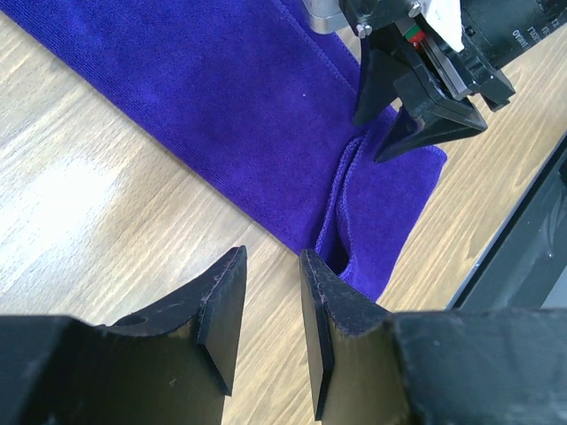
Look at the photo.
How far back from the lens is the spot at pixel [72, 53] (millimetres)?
207 millimetres.
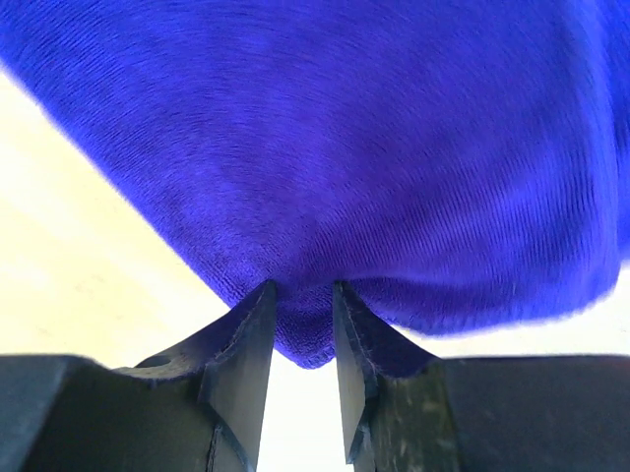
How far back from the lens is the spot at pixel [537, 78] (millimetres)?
93 millimetres.
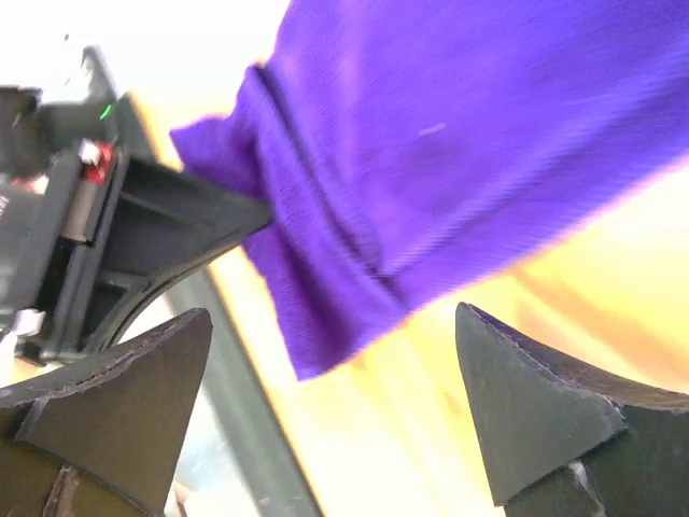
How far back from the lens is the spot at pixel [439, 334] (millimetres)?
197 millimetres.
